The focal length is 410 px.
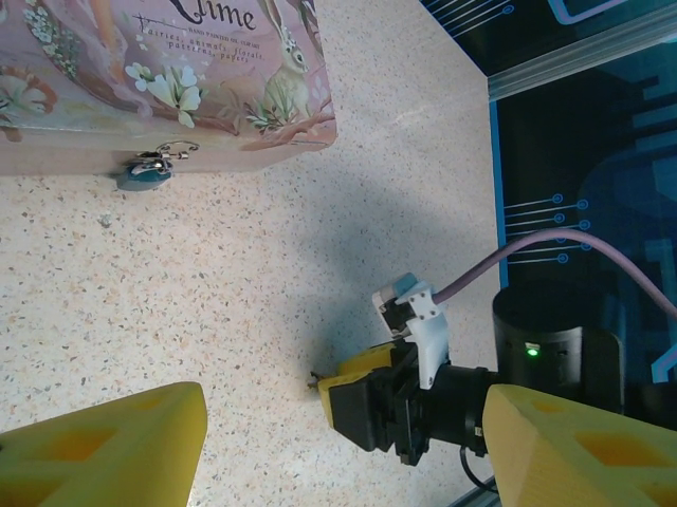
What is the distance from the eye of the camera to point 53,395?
22.1 cm

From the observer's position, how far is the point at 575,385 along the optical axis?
0.233 m

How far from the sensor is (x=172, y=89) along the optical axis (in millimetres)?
202

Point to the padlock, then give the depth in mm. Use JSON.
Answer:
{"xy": [148, 172], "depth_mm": 231}

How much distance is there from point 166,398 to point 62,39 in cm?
16.5

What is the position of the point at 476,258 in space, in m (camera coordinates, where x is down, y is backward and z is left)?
(0.009, -0.664, -0.223)

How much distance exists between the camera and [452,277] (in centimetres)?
59.1

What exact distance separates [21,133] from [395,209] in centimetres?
39.1

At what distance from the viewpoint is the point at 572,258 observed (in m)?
0.721

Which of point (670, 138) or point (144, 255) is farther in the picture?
point (670, 138)

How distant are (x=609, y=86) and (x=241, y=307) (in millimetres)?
763

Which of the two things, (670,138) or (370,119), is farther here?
(670,138)

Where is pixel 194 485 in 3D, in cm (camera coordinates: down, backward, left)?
(15.6, -27.3, 9.7)

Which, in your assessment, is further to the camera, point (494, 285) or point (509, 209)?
point (509, 209)

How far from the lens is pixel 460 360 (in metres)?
0.583

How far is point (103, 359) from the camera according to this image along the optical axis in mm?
241

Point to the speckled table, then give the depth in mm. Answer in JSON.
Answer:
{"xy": [212, 318], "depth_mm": 298}

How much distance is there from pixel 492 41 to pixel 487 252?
384 mm

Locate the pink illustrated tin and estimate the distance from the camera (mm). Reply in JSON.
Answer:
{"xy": [160, 74], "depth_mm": 197}

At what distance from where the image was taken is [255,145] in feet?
0.796
